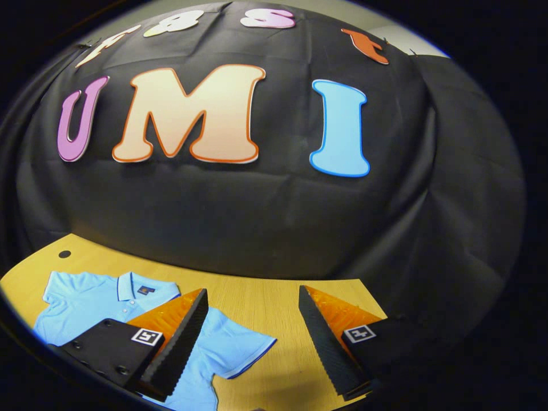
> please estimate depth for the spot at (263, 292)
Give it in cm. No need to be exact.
Around 42 cm.
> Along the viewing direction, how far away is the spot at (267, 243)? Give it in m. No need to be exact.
Around 0.44 m.
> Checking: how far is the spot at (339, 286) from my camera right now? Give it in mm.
About 470 mm from the camera.
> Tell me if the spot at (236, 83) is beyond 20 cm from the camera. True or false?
true
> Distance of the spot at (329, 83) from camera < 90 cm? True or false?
true
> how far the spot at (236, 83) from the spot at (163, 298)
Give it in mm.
592 mm
